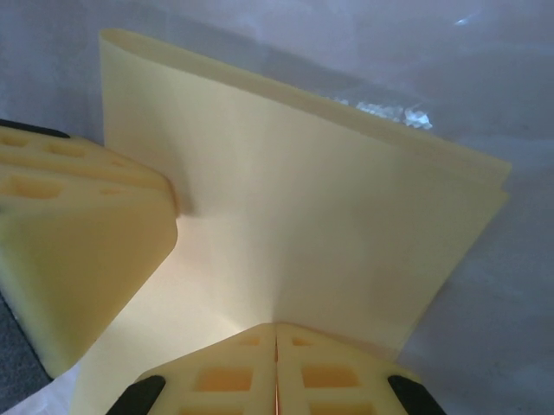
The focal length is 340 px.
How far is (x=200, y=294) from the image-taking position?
102mm

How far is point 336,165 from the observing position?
0.069 metres

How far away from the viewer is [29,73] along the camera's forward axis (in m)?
0.109

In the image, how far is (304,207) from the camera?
7.6cm

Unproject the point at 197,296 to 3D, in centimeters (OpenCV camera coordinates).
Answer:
(-2.4, 2.6, 10.3)

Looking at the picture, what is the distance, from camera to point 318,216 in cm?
7.5

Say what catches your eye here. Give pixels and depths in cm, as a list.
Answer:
- paper (320,199): 7.3 cm

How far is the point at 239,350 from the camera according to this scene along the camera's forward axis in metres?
0.073

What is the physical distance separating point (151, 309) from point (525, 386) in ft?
0.344

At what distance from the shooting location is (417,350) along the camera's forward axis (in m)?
0.073

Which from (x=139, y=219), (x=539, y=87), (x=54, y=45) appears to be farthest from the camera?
(x=54, y=45)

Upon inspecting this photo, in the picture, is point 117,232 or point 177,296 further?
point 177,296

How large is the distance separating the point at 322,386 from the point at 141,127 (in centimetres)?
7.7

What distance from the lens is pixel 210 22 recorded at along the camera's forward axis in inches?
2.87

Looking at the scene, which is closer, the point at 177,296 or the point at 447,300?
the point at 447,300

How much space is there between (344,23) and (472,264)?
5.0 cm

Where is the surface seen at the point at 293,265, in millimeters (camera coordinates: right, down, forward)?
(4, 13, 82)

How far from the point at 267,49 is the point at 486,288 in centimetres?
6.3
